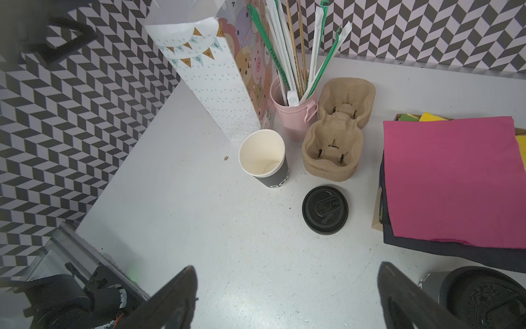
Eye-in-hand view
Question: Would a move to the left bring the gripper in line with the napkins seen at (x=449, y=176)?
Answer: No.

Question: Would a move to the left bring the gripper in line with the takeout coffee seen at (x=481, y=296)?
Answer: No.

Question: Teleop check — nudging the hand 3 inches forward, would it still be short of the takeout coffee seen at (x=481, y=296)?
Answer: No.

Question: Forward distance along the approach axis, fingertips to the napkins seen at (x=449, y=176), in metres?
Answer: ~0.205 metres.

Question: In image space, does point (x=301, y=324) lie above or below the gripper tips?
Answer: Below.

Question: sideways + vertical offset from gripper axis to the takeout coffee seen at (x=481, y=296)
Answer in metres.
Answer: Right by 0.216 metres, down by 0.110 metres.

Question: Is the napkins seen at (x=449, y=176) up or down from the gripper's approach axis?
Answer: Down.

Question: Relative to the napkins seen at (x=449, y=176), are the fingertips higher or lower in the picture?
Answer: Lower.

